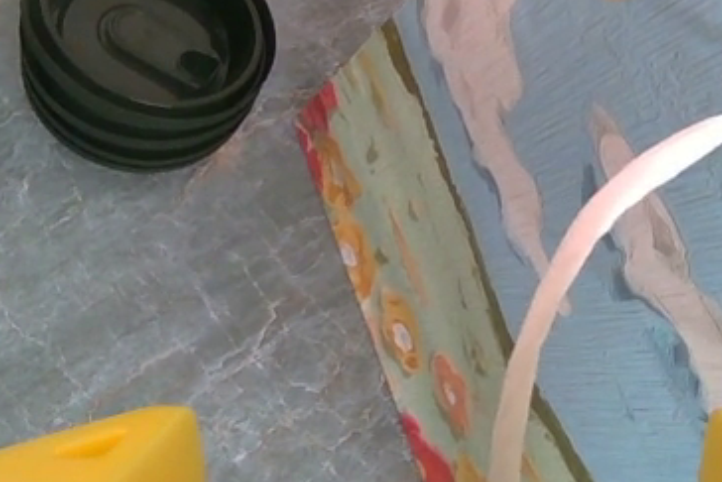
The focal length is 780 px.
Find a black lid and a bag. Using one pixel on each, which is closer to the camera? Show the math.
Black lid: pixel (143, 24), depth ≈ 29.7 cm
Bag: pixel (619, 12), depth ≈ 15.7 cm
Compare the depths: 15.7 < 29.7
Answer: bag
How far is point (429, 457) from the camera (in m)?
0.33
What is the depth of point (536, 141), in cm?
19.4
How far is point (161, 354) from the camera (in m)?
0.31
